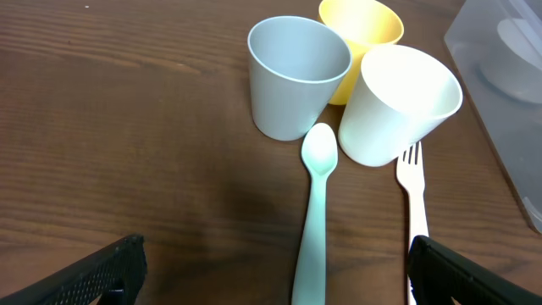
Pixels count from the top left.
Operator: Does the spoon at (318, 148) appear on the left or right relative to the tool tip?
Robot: Going by the photo, right.
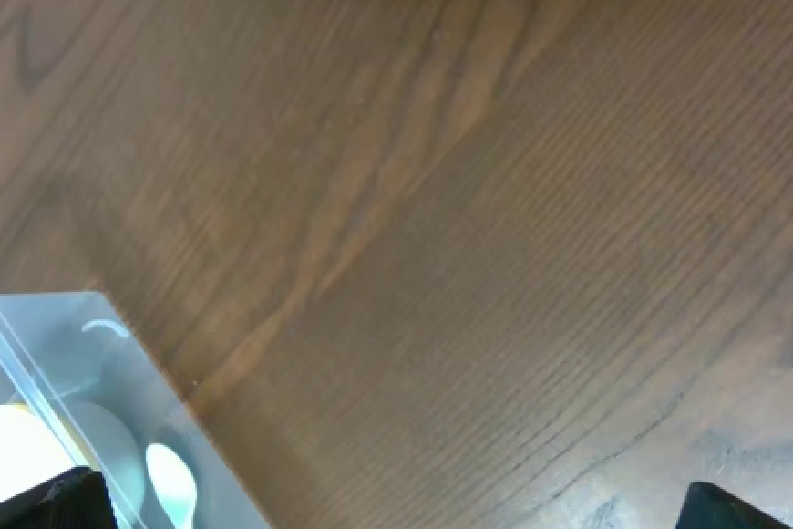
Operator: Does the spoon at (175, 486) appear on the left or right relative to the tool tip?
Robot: Going by the photo, left.
